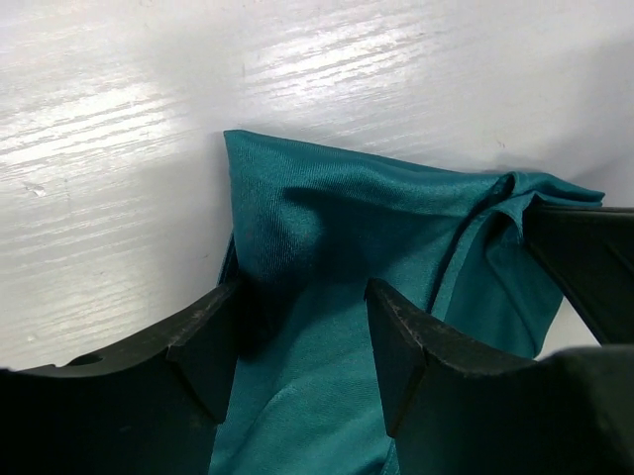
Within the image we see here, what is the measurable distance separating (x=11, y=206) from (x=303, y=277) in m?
0.098

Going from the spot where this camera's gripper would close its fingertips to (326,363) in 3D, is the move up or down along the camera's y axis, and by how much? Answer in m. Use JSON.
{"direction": "down", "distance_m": 0.035}

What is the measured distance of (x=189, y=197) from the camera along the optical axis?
0.136 meters

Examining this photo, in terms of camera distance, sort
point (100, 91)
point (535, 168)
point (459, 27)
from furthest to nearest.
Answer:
point (535, 168) → point (459, 27) → point (100, 91)

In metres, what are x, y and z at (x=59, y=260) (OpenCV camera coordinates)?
(-0.089, 0.006, 0.132)

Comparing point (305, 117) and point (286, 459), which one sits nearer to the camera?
point (305, 117)

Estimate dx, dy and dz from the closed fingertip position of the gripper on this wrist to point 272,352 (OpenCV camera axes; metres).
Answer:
(-0.012, 0.027, 0.002)

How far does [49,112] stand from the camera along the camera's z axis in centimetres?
11.7

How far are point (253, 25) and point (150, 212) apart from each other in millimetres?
71

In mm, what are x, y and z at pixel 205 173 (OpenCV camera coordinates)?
(-40, -24, 134)

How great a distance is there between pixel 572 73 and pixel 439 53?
0.205 feet

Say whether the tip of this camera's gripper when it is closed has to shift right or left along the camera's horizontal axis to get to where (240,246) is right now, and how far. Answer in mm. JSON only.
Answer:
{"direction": "left", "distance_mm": 22}

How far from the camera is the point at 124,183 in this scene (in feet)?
0.423

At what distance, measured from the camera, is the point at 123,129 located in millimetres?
123

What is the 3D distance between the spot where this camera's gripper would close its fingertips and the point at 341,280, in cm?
1.5

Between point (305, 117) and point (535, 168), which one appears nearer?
point (305, 117)

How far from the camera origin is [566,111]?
163 millimetres

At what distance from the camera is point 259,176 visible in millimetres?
126

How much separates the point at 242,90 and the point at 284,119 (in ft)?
0.055

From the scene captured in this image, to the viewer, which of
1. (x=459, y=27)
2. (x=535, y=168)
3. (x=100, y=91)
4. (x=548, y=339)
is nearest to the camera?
(x=100, y=91)

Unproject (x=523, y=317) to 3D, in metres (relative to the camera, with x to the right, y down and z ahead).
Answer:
(0.093, 0.034, 0.175)

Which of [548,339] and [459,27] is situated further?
[548,339]

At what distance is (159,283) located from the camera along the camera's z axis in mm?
143

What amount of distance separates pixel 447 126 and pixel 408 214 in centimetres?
3.8

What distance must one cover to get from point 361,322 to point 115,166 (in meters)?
0.094

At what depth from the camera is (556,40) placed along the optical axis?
0.151m

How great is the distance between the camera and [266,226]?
0.131m
